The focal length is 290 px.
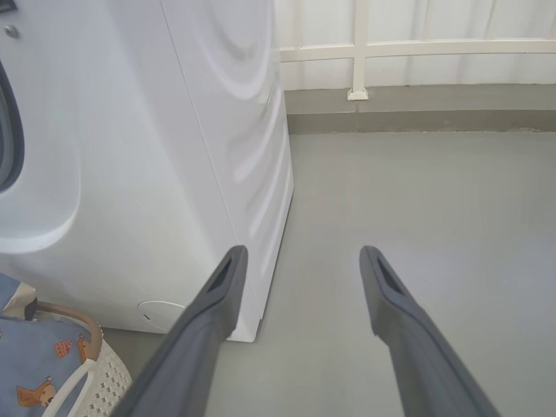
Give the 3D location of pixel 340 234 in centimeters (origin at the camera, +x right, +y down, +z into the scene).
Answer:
(12.8, 5.4, 58.0)

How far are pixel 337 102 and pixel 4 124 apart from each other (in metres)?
0.839

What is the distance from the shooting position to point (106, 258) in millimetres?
325

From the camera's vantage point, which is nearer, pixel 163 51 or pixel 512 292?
pixel 163 51

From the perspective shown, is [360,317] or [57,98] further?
[360,317]

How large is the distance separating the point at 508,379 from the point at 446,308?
11.5 centimetres

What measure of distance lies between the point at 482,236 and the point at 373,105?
21.06 inches

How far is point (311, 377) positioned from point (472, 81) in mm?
1039

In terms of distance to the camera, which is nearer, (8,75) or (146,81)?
(146,81)

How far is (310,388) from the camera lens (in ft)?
1.251

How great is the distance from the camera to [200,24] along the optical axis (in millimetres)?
234

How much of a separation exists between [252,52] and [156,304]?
35.0cm

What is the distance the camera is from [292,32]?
33.18 inches

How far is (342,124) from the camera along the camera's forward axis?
881mm

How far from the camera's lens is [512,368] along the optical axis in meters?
0.352

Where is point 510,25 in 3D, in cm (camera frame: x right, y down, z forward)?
(66.7, -52.8, 74.7)

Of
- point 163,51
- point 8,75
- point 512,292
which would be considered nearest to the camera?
point 163,51

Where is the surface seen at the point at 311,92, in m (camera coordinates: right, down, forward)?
(0.121, -0.420, 1.019)

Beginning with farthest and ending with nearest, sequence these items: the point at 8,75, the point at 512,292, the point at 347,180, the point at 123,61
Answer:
the point at 347,180 > the point at 512,292 > the point at 8,75 > the point at 123,61

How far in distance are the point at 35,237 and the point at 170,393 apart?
38.3cm

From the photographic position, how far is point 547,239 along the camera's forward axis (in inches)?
19.32

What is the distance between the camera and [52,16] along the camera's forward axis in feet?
0.532

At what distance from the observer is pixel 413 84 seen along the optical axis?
0.956 m
